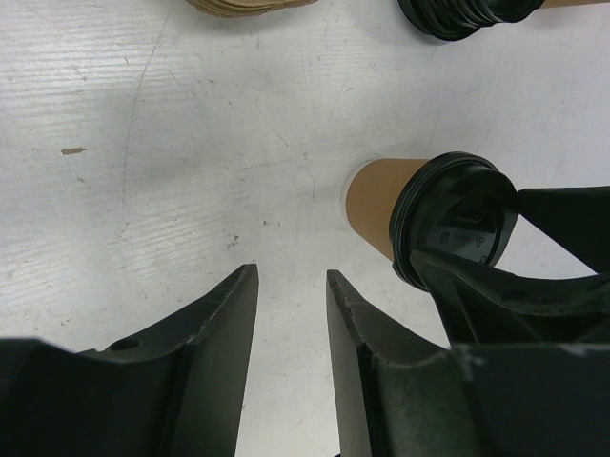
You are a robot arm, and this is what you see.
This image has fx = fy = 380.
Query: from the fingertips, is the black lid located at <456, 207> under 6 cm away
Result: no
